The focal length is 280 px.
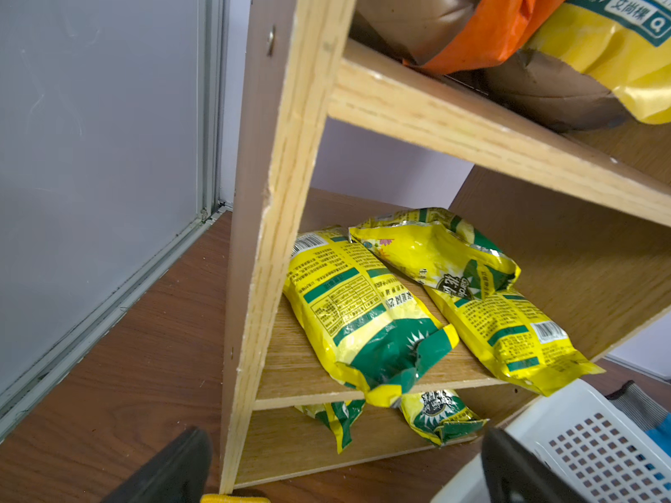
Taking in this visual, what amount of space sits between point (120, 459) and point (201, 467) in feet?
0.831

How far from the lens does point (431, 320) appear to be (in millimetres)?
228

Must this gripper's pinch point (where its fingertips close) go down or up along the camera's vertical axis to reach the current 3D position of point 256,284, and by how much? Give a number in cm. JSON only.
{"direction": "up", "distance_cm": 4.4}

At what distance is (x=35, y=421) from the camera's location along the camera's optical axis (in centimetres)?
25.3

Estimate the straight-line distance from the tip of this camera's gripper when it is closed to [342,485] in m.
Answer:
0.256

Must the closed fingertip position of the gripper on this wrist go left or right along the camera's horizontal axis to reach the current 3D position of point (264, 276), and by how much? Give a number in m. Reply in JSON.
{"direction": "left", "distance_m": 0.028}

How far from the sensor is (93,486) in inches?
9.12

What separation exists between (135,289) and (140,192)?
0.431ft

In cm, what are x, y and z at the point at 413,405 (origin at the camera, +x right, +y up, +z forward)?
(9.0, -16.6, 31.3)

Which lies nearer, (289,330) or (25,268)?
(289,330)

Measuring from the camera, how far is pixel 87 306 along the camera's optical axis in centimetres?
37.6

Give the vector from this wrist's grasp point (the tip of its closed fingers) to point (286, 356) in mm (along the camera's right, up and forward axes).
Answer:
(-33, -7, 87)

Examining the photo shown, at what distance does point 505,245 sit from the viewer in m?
0.334

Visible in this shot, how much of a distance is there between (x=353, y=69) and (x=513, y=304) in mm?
248

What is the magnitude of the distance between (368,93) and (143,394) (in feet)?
1.152

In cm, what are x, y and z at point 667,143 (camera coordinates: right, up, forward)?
(24.4, 7.4, 20.7)

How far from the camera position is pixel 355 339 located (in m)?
0.181

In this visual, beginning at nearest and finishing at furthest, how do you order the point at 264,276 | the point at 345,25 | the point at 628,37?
the point at 345,25 < the point at 264,276 < the point at 628,37

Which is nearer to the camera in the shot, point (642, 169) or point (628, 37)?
point (628, 37)

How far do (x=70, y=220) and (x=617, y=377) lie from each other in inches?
38.14

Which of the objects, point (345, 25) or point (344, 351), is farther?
point (344, 351)

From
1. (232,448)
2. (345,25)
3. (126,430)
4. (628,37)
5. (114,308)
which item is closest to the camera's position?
(345,25)

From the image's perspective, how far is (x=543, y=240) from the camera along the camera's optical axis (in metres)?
0.296

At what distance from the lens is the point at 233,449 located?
0.184 meters

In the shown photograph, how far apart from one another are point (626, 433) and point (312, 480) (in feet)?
1.244

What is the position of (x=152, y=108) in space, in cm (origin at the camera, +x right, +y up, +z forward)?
(-24.6, 17.8, 39.5)

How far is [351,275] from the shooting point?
199 mm
